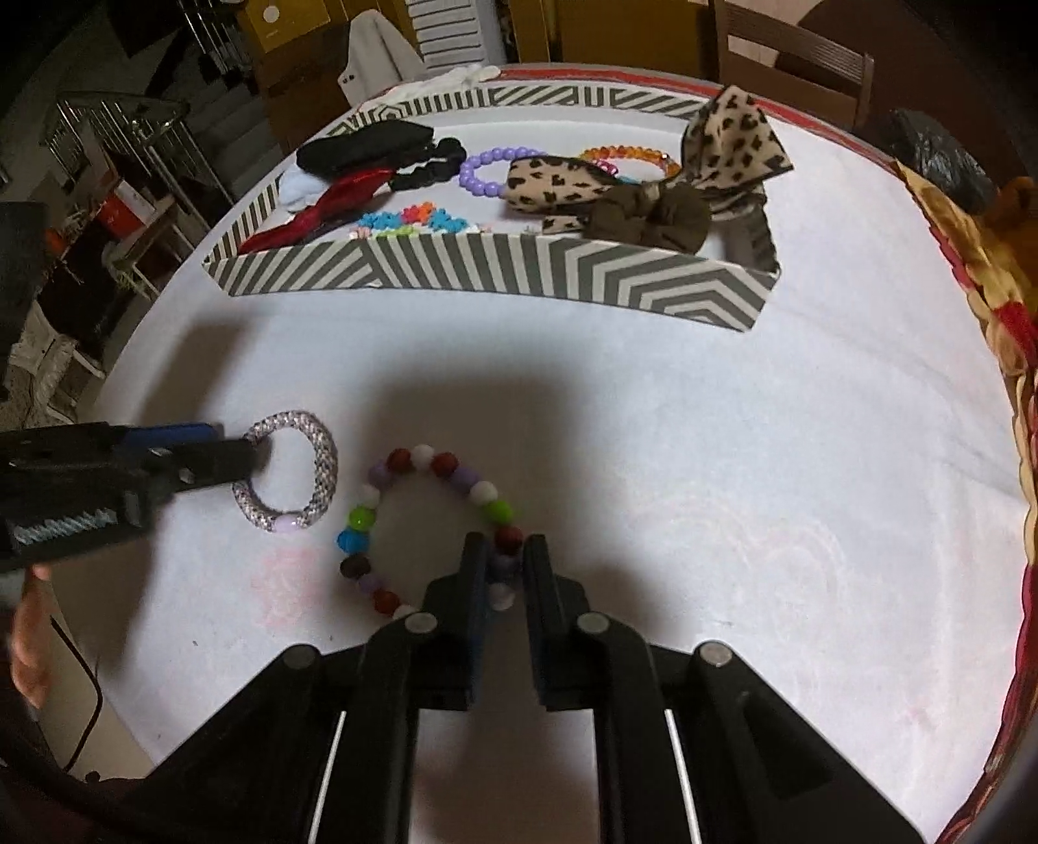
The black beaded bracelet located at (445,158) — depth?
About 0.246 meters

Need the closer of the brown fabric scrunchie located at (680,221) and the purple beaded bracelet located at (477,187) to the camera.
The brown fabric scrunchie

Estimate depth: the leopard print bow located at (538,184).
About 0.164 meters

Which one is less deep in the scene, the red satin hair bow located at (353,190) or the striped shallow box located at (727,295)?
The striped shallow box

